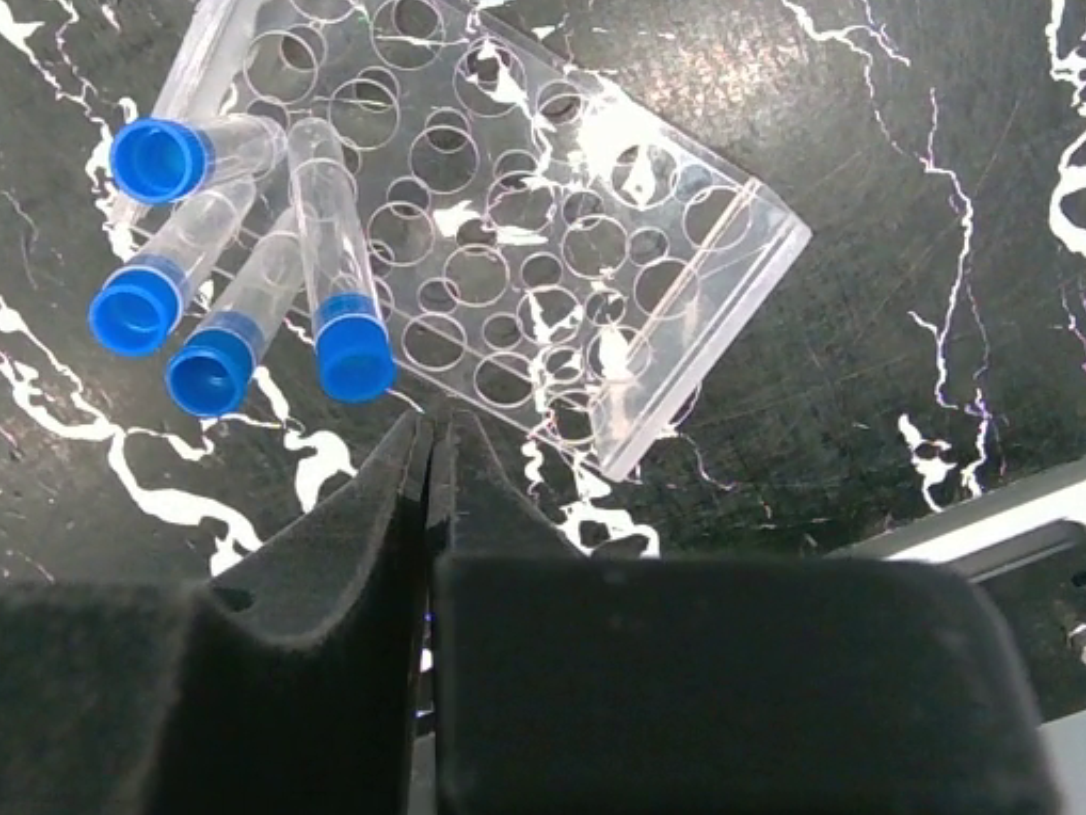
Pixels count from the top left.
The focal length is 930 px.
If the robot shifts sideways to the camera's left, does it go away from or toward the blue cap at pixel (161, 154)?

toward

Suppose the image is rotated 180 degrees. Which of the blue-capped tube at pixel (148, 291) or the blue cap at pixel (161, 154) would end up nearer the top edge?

the blue-capped tube

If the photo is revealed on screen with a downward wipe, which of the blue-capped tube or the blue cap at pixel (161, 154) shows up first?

the blue cap

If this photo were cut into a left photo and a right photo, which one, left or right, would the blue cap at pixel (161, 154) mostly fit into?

left

